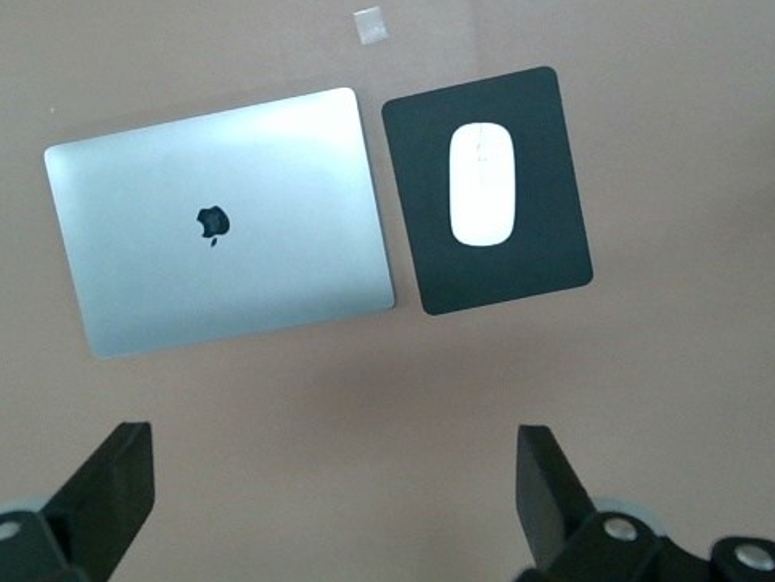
Operator: which one's actually smaller, the white mouse or the silver laptop?
A: the silver laptop
B: the white mouse
Robot: B
Operator: Which direction, right or left, gets the silver laptop over to the white mouse?
A: right
B: left
Robot: A
